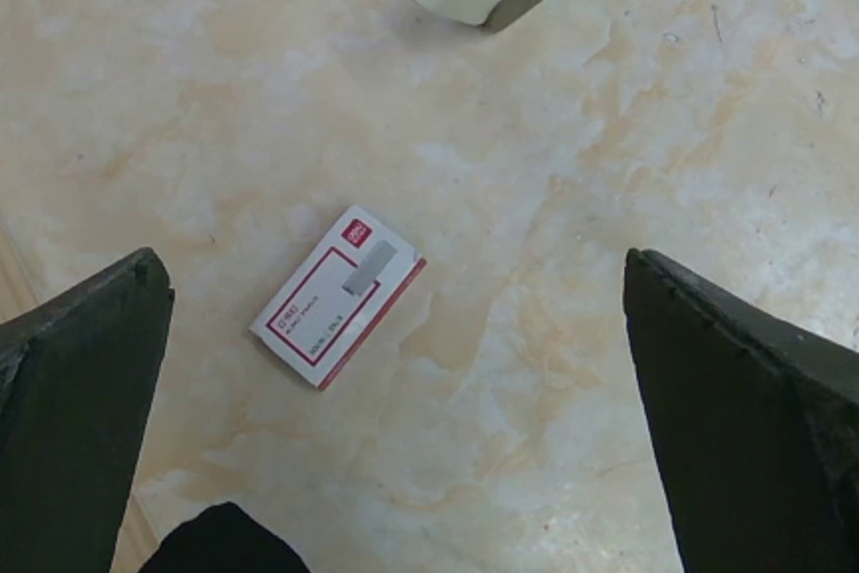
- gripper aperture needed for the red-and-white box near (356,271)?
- 4.0 centimetres
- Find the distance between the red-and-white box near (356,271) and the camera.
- 31.9 centimetres
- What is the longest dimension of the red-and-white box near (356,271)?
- 6.7 centimetres
